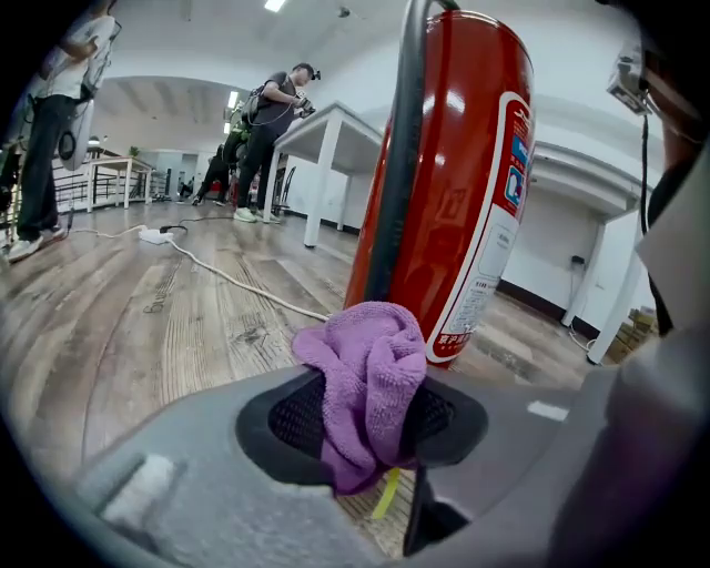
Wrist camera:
Q1. Can you tell me whether pixel x=463, y=233 or pixel x=439, y=354 is closer to the camera?
A1. Pixel x=463, y=233.

Q2. Can you tell me whether pixel x=234, y=237 or pixel x=487, y=154 is closer to the camera?
A2. Pixel x=487, y=154.

Q3. Can you tell me whether pixel x=508, y=322 or pixel x=350, y=366 is closer to the camera?
A3. Pixel x=350, y=366.

Q4. Work out how far pixel x=501, y=294 is from the camera's viewpoint.
A4. About 903 mm.

Q5. Find the distance between pixel x=463, y=233 and pixel x=234, y=237.
A5. About 927 mm.

Q6. How much distance lies between pixel x=350, y=366 and pixel x=501, y=294, point to point?
A6. About 1258 mm.

